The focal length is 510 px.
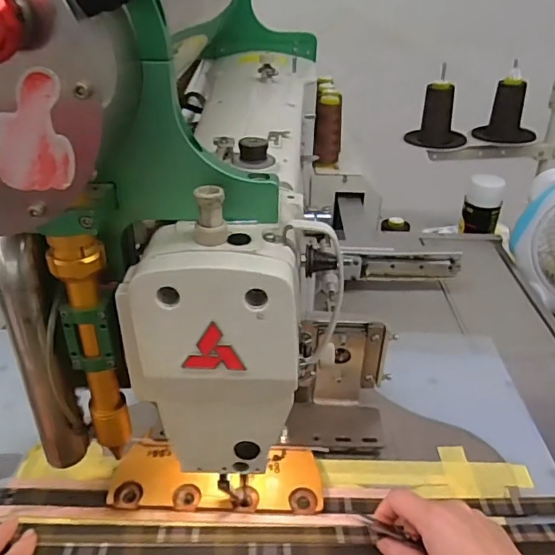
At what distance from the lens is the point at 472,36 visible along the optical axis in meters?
1.083

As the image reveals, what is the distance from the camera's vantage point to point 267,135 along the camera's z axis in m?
0.484

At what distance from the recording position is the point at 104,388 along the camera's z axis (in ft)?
1.206

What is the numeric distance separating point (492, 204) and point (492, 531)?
67.4 centimetres

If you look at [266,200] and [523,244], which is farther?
[523,244]

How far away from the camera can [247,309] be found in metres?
0.293

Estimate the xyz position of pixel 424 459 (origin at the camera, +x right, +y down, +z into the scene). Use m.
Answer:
(0.139, 0.172, 0.486)

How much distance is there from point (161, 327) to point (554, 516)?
37.5 cm

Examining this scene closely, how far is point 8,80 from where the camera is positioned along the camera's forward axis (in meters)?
0.213

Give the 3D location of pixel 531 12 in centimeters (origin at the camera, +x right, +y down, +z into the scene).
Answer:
(48.1, -50.1, 97.4)

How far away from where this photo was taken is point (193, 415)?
1.144ft

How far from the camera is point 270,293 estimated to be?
0.289m

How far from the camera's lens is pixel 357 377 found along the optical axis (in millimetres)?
508

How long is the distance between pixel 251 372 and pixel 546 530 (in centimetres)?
30.1

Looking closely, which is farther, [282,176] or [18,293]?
[282,176]

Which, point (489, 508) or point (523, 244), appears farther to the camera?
point (523, 244)

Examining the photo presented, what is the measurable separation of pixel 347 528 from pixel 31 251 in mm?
324

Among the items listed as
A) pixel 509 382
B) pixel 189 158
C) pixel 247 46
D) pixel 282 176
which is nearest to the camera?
pixel 189 158

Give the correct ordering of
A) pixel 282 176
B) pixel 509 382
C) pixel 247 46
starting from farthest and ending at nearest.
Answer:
pixel 247 46, pixel 509 382, pixel 282 176

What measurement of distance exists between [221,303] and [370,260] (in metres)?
0.446

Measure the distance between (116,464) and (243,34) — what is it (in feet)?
2.428

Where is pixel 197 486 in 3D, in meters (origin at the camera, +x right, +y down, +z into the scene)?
(-0.070, 0.183, 0.449)

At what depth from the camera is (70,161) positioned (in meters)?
0.232
